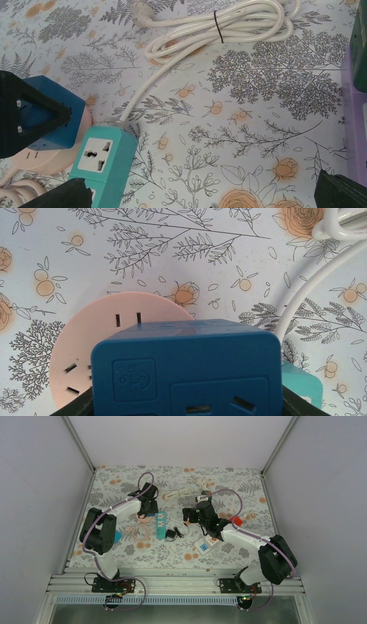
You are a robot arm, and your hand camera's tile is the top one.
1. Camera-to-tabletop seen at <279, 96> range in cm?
~24.2 cm
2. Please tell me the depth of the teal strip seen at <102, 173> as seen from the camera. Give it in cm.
~24.6 cm
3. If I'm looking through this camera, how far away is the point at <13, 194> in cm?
~29.8 cm
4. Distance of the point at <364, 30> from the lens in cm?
~15.0 cm
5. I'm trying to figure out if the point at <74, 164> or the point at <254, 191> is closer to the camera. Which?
The point at <254, 191>
